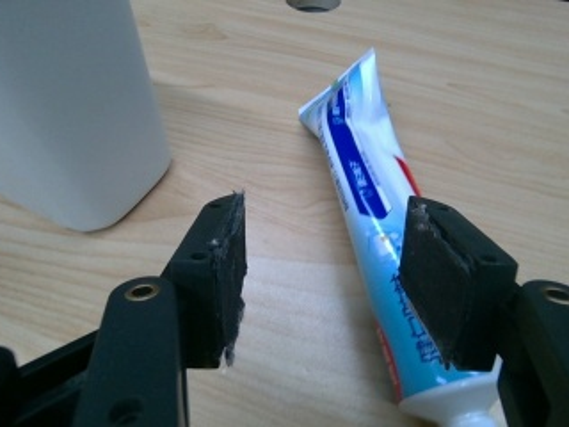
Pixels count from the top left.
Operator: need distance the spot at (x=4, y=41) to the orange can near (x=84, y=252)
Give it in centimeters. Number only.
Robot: no orange can visible
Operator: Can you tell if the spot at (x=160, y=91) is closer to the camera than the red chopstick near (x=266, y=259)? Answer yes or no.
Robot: not in frame
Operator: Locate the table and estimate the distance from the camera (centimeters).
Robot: (x=486, y=98), 25.9 centimetres
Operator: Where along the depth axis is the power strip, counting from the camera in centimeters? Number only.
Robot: no power strip in view
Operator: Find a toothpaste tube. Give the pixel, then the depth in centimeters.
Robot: (x=370, y=232), 15.1 centimetres
